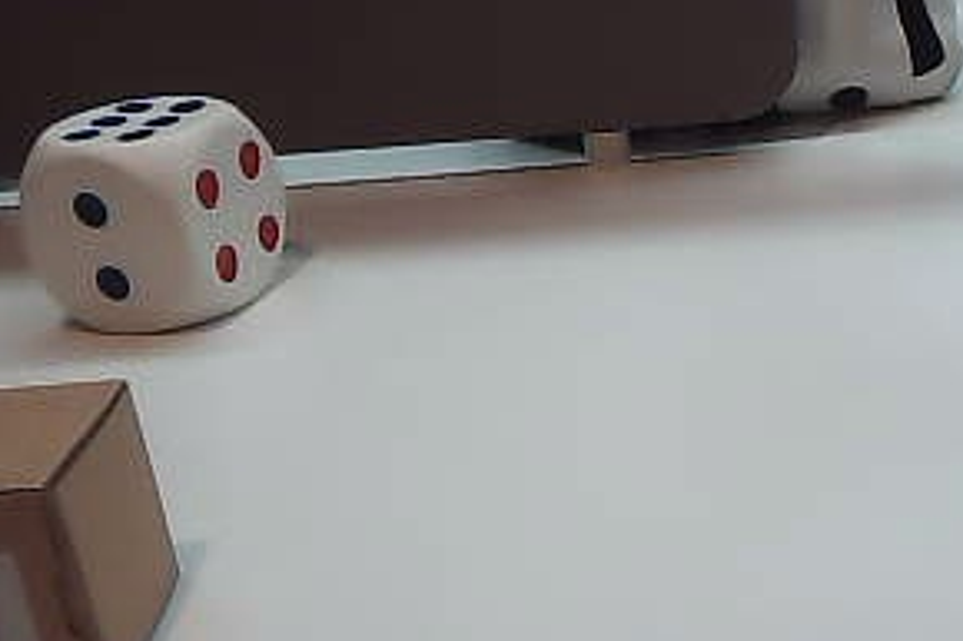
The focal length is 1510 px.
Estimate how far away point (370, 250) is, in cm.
70.0
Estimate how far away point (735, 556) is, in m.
0.439
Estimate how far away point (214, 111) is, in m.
0.645
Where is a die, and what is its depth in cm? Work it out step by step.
Location: (147, 194)
Endpoints: (27, 238), (281, 188)
Span in pixels = √((281 − 27)² + (238 − 188)²) = 259 px
Physical span ≈ 10.6 cm
Distance from the camera = focal length × physical span ÷ span in pixels = 1510 × 10.6 ÷ 259 = 61.8 cm
